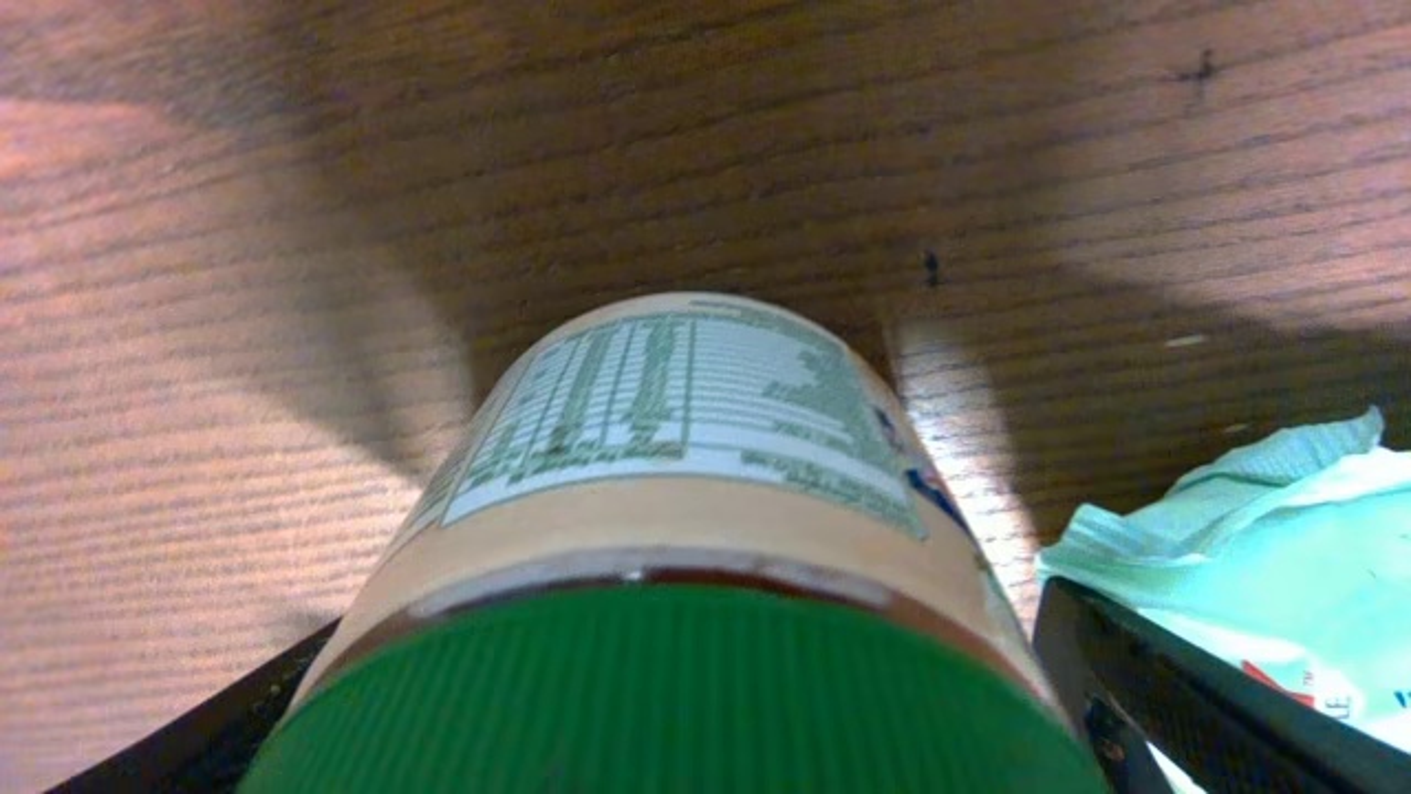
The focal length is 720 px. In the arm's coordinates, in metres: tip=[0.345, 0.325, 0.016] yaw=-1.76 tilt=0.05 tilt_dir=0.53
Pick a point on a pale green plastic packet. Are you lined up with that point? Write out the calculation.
Pale green plastic packet: at (1262, 561)
Going straight down, the gripper lands at: (704, 546)
Gap right in the image ≈ 0.072 m
Gap up in the image ≈ 0.015 m (measured in the arm's xy plane; from this camera angle, the point appears below the landing spot)
Image right, in the arm's axes = (cos(yaw), sin(yaw)) = (cos(-1.76), sin(-1.76)) = (-0.188, -0.982)
Image up, in the arm's axes = (-sin(yaw), cos(yaw)) = (0.982, -0.188)
Move = gap right · image right + gap up · image up = 0.072 · (-0.188, -0.982) + 0.015 · (0.982, -0.188) = (0.001, -0.074) m
Target = tip + move = (0.345, 0.325) + (0.001, -0.074) = (0.346, 0.251) m
Distance to move = √(0.001² + (-0.074)²) = 0.074 m
Lined up (within 0.02 m)? 0.074 ≥ 0.02, so no
